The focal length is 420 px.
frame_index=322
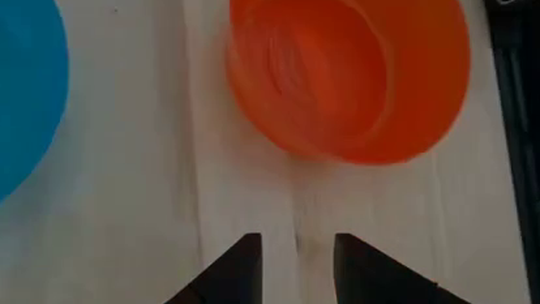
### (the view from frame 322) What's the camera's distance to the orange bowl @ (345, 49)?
232 millimetres

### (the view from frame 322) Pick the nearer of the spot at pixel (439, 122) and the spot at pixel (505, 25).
the spot at pixel (439, 122)

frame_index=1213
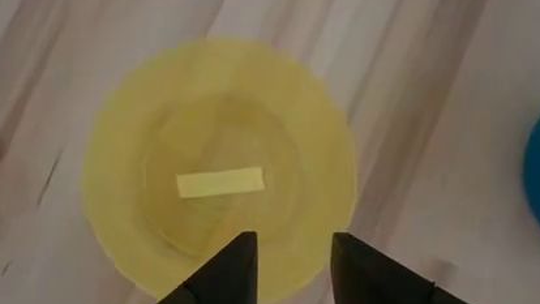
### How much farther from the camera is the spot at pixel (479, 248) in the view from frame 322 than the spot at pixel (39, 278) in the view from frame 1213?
52 millimetres

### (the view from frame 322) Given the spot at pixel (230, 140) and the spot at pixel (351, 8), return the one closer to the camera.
the spot at pixel (230, 140)

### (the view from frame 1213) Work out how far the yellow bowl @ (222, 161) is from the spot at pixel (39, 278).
104 millimetres

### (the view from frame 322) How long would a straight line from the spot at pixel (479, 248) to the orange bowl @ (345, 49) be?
140 millimetres

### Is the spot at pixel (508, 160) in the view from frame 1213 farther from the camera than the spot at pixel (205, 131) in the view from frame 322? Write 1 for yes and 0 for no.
1

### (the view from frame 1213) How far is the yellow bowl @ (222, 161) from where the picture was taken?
219 millimetres

